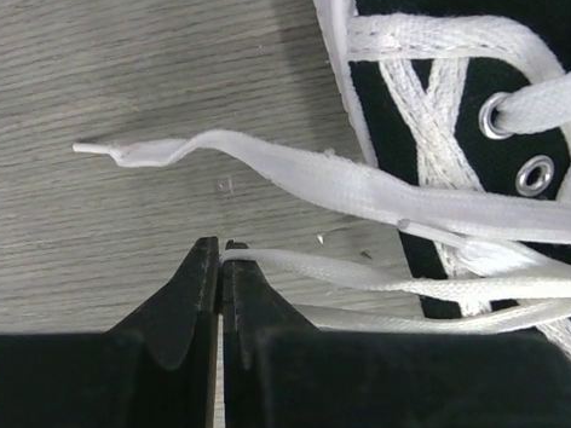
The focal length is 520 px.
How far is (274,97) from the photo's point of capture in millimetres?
143

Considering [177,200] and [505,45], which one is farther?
[177,200]

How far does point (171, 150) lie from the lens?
148 millimetres

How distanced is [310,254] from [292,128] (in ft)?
0.136

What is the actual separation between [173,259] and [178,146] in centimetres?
4.0

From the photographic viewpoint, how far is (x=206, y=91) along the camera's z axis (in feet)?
0.467

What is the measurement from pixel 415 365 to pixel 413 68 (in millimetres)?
81

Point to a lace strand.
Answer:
(319, 262)

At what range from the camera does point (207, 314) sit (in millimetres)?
100

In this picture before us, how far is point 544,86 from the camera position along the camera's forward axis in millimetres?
99

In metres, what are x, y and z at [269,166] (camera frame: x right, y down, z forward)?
(-0.004, -0.012, 0.133)

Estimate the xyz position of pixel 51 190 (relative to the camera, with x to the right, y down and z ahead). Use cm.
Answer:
(-7.4, -0.7, 15.8)

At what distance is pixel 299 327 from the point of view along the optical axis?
0.089 m

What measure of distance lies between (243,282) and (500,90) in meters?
0.063

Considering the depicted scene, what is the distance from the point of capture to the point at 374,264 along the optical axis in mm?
167

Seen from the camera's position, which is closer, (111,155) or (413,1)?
(413,1)

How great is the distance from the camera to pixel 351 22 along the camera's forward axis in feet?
0.335
